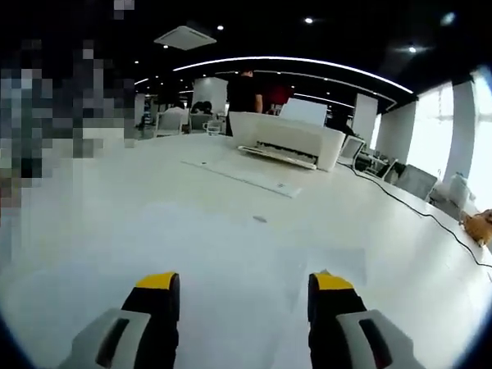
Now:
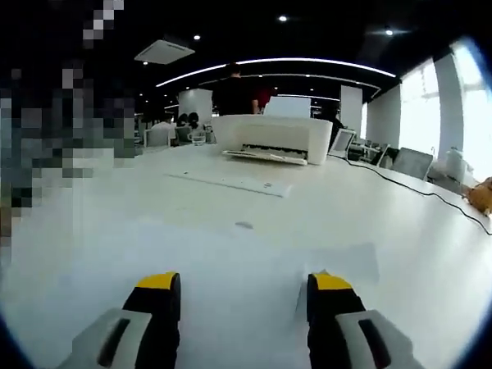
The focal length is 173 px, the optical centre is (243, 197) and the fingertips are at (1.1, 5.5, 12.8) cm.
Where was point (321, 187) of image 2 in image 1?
[326, 193]
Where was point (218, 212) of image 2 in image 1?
[231, 205]
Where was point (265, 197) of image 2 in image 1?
[276, 195]
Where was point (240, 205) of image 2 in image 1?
[252, 201]
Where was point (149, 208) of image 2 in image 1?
[164, 194]
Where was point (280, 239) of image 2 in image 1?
[286, 236]
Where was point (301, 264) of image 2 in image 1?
[302, 261]
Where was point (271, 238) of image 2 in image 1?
[278, 234]
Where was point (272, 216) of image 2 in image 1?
[280, 214]
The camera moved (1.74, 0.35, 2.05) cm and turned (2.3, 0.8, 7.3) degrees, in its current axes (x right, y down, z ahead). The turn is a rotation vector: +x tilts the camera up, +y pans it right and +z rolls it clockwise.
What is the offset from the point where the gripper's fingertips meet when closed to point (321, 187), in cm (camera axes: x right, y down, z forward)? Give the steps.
Match in image 1: (326, 193)
Lens distortion: small
Without the rotation = (326, 193) rotated by (-2.3, -0.8, -7.3) degrees = (322, 190)
Shift in y = 190 − 187 = 3 px, too small to triangulate
Depth ≈ 32.3 cm
Right of the camera ≈ 15.6 cm
Down from the camera ≈ -2.1 cm
From the fingertips = (right, down, depth) − fingertips = (15.6, -2.1, 32.3) − (1.1, 5.5, 12.8) = (14.5, -7.6, 19.5) cm
Between the fingers? no
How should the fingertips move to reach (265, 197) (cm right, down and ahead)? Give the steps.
Match in image 1: (276, 195)
Lens distortion: small
Without the rotation = (276, 195) rotated by (-2.3, -0.8, -7.3) degrees = (273, 198)
Shift in x = 273 − 265 = 8 px, too small to triangulate
Depth ≈ 27.3 cm
Right of the camera = (x − centre x) × depth ÷ focal length = (265 − 243) × 27.3 ÷ 173 = 3.5 cm
Down from the camera = (y − centre y) × depth ÷ focal length = (197 − 197) × 27.3 ÷ 173 = 0.0 cm
From the fingertips = (right, down, depth) − fingertips = (3.5, 0.0, 27.3) − (1.1, 5.5, 12.8) = (2.4, -5.5, 14.5) cm
Between the fingers? no
